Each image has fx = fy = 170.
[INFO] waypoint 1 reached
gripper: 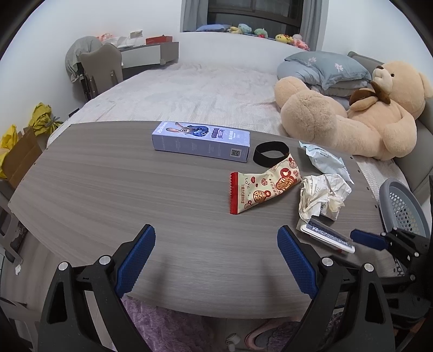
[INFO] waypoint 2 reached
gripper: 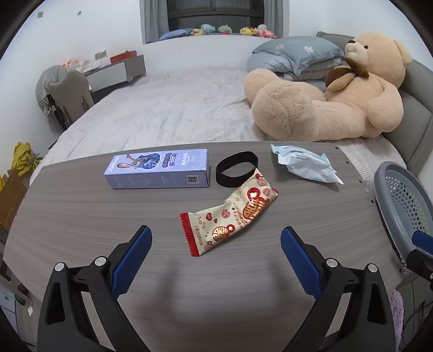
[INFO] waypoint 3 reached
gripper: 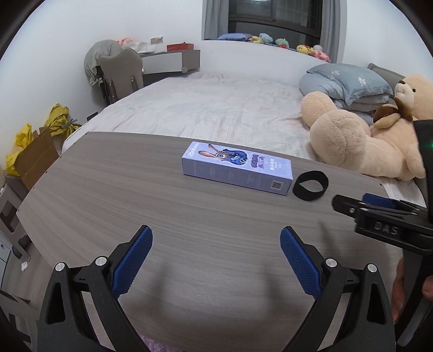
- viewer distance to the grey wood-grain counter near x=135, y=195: 0.209 m
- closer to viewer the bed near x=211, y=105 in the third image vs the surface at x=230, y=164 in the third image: The surface at x=230, y=164 in the third image
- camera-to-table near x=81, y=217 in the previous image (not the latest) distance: 0.183 m
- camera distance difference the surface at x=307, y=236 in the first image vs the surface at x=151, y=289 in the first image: 0.048 m
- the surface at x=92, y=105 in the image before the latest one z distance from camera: 0.998 m
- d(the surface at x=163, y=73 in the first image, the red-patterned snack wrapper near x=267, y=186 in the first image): 1.257 m
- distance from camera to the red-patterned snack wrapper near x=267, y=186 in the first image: 0.194 m
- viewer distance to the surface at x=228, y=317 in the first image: 0.112 m
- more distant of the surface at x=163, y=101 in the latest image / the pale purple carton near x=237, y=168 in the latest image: The surface at x=163, y=101 in the latest image
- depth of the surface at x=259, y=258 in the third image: 0.156 m
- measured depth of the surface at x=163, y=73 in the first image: 1.026 m
